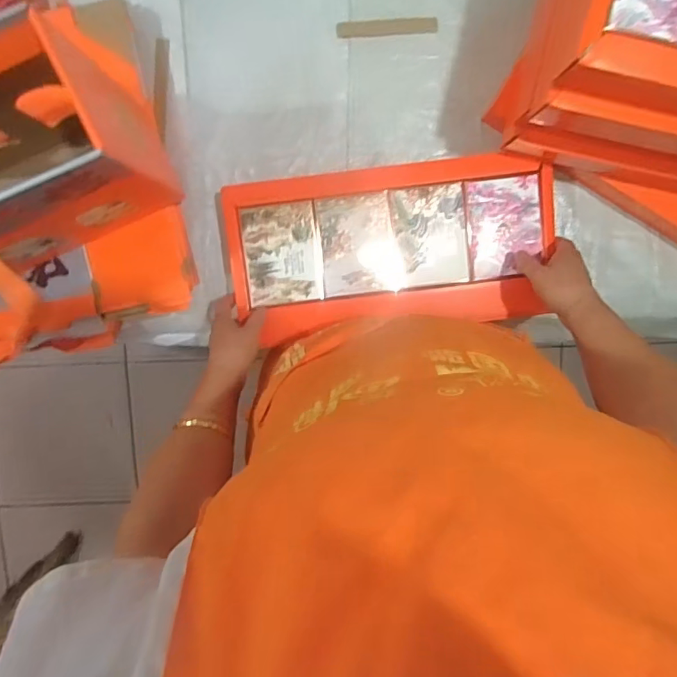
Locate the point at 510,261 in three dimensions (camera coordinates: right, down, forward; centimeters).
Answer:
(22.5, -10.1, 65.5)

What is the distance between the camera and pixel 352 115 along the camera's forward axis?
0.674 meters

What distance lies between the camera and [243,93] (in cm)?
67.6

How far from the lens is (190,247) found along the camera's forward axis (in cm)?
68.4

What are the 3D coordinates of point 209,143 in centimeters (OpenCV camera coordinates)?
(-17.4, -26.3, 67.9)

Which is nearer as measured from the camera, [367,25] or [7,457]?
[367,25]

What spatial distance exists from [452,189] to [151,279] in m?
0.407

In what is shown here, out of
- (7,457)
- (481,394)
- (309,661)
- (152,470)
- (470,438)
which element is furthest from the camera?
(7,457)

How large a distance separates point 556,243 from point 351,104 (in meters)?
0.327

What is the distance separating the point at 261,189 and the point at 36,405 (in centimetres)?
123.7

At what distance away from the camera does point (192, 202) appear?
2.223ft

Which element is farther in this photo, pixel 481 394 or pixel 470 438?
pixel 481 394

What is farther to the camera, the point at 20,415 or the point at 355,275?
the point at 20,415

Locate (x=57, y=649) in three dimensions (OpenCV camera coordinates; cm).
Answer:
(-15.4, 17.0, 27.4)

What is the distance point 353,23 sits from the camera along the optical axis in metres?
0.652

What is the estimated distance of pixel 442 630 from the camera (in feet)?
0.521

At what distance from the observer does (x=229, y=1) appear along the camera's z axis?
2.155ft

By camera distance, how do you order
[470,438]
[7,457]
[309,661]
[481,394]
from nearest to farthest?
1. [309,661]
2. [470,438]
3. [481,394]
4. [7,457]

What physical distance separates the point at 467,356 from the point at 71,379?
1.495m

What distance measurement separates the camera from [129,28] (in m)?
0.621

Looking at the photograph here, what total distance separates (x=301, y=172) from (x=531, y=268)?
32.9 cm

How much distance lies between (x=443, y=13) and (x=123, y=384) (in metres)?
1.170

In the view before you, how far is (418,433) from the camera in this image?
0.248m
